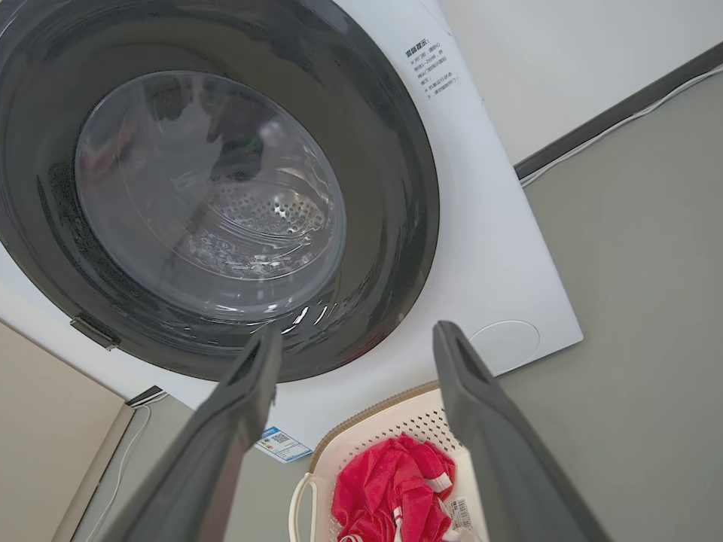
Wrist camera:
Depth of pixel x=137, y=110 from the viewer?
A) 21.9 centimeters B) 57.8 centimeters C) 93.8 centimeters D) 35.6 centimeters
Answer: D
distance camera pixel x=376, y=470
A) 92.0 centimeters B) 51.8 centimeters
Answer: B
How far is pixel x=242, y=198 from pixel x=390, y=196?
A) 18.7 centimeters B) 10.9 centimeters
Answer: A
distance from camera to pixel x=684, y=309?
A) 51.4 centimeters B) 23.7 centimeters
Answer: A
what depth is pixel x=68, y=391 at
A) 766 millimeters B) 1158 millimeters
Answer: B
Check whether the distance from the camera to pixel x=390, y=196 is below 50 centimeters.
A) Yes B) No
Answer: A
